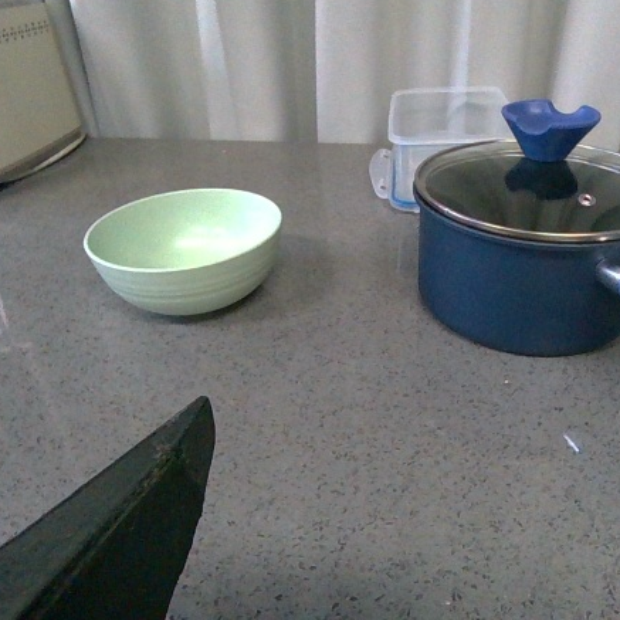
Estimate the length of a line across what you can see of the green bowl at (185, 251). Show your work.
Real span: about 12.4 cm
Opposite edges: (85, 251), (275, 251)
Apparent span = 275 - 85 = 190 px
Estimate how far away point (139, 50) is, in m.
0.713
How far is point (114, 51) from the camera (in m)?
0.707
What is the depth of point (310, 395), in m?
0.332
